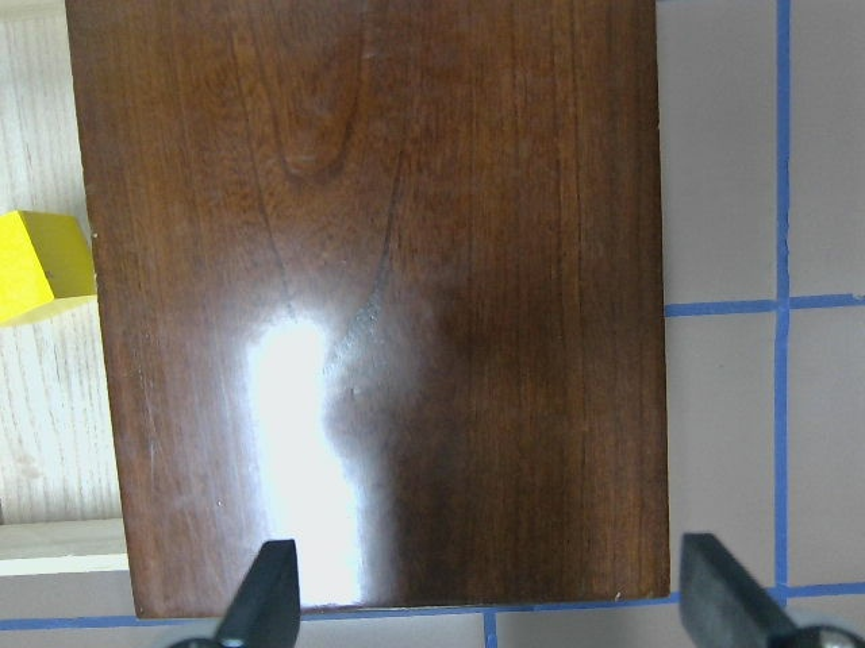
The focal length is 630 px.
Relative to the gripper's fingertips, the yellow block is positioned 220 mm to the left, 71 mm up and 179 mm forward.
